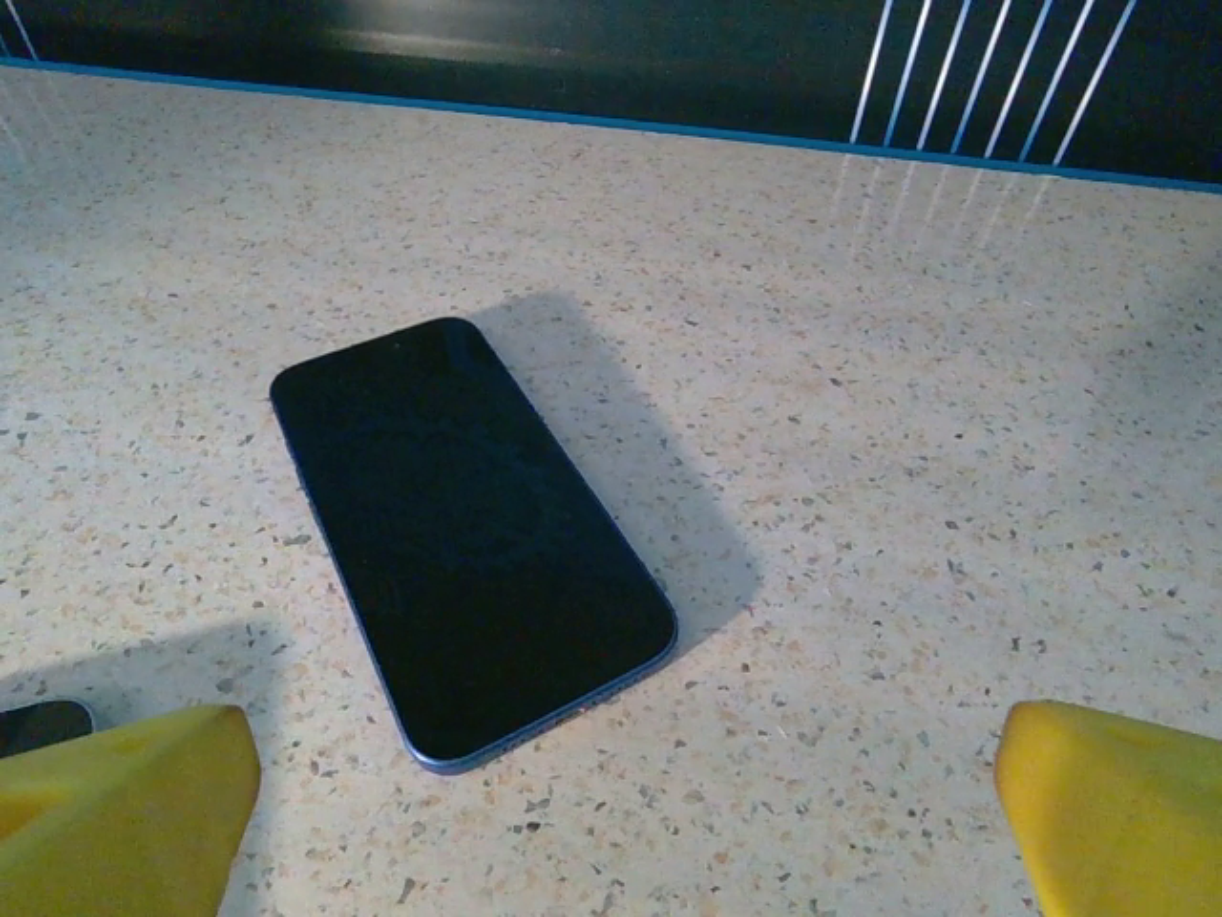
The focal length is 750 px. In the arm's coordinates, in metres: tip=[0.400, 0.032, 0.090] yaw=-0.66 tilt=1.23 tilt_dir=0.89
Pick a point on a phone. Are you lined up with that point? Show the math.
Phone: pixel (506, 606)
Going straight down, the gripper lands at: (604, 912)
Gap right in the picture: about -0.025 m
Gap up in the picture: about 0.065 m
Picture right, in the arm's axes = (cos(yaw), sin(yaw)) = (cos(-0.66), sin(-0.66)) = (0.790, -0.613)
Picture up, in the arm's axes = (-sin(yaw), cos(yaw)) = (0.613, 0.790)
Move = gap right * picture right + gap up * picture up = -0.025 * (0.790, -0.613) + 0.065 * (0.613, 0.790) = (0.020, 0.067) m
Target = tip + move = (0.400, 0.032) + (0.020, 0.067) = (0.420, 0.099) m
Length of the move = sqrt(0.020^2 + 0.067^2) = 0.070 m
Lined up (within 0.02 m)? 0.070 >= 0.02, so no
